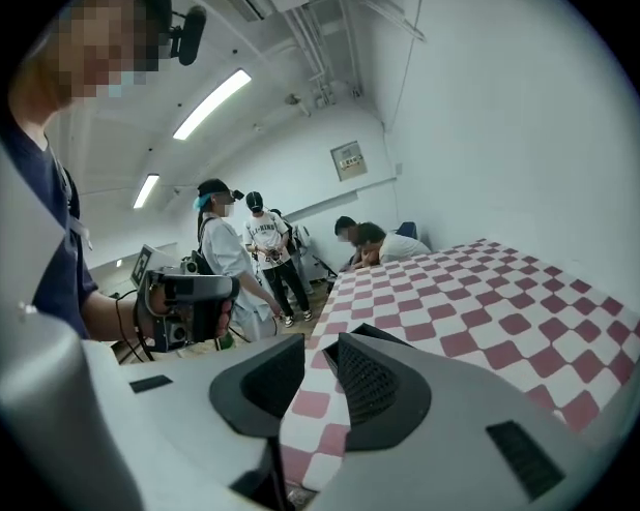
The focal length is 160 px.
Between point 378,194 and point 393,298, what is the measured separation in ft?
7.048

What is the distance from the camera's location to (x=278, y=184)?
265.9 centimetres

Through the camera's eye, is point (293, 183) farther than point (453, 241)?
Yes

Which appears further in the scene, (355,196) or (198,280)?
(355,196)

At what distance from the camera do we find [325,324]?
0.568 m

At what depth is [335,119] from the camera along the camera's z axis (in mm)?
2077

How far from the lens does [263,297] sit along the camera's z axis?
761mm

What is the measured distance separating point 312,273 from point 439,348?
288.5cm

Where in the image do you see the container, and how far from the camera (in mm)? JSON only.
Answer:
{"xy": [376, 332], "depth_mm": 325}

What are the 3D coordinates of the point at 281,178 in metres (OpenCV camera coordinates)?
(-0.696, -1.386, 2.609)

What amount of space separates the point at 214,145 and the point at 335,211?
2550 mm

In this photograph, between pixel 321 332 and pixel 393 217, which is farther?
pixel 393 217

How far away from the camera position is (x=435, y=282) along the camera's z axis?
0.554 metres

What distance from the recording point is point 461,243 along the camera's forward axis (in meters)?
0.993

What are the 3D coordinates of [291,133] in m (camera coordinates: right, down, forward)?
(-0.498, -2.121, 2.315)

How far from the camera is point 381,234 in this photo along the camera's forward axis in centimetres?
124.7

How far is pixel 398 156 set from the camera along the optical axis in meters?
1.813

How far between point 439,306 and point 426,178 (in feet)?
4.719
